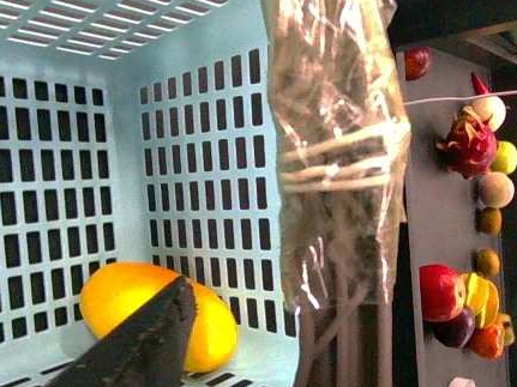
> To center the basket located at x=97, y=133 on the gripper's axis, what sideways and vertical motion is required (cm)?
To line the gripper up with the basket located at x=97, y=133 in its own frame, it should move 16.8 cm to the left and 7.3 cm down.
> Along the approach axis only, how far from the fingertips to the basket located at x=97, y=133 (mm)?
The basket located at x=97, y=133 is 252 mm ahead.
